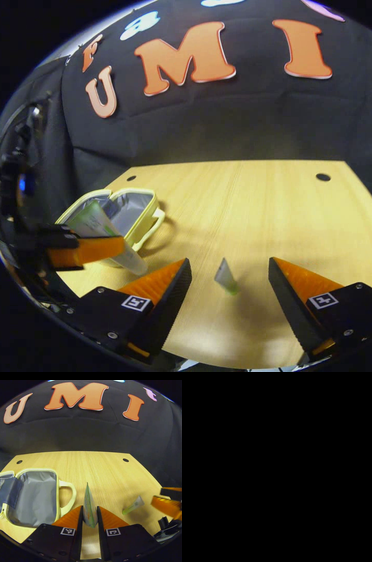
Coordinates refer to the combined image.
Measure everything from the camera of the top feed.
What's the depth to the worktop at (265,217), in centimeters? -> approx. 36.1 cm
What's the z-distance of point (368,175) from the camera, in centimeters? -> approx. 38.2 cm
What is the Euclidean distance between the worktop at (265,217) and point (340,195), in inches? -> approx. 9.9 in
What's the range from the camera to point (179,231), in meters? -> approx. 0.415 m
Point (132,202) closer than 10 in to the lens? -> no
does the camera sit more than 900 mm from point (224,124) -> no
